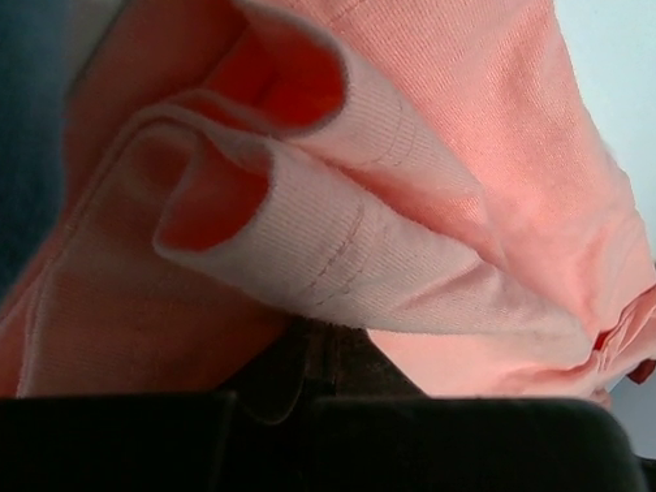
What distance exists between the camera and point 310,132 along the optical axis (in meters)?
0.090

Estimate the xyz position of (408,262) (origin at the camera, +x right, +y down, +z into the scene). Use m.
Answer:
(0.018, 0.004, 0.111)

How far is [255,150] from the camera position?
0.085 metres

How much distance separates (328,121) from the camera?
0.300 feet

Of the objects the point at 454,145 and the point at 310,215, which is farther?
the point at 454,145

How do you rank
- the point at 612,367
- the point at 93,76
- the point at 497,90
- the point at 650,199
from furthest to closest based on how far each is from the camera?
1. the point at 612,367
2. the point at 650,199
3. the point at 497,90
4. the point at 93,76

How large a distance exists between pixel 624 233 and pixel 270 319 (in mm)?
220

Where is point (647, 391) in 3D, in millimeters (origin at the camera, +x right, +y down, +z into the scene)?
(512, 233, 786)

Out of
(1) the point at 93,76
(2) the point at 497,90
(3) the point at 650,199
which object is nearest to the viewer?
(1) the point at 93,76

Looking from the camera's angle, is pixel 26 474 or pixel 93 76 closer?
pixel 26 474

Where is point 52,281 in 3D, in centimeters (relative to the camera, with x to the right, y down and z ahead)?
(-5.2, 0.7, 9.9)

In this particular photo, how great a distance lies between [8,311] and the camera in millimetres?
102

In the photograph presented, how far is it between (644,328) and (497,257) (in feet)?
1.154

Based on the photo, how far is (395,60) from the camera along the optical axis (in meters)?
0.107

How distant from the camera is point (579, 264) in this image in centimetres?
24.8

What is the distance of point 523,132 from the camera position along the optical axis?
0.148 metres

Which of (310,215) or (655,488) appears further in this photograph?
(655,488)

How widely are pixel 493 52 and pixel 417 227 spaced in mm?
48

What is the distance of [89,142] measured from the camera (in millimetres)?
90

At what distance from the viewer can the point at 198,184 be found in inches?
3.48

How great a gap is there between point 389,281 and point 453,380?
0.153 metres

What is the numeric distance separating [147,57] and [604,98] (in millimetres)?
153

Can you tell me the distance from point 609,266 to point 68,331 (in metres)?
0.269
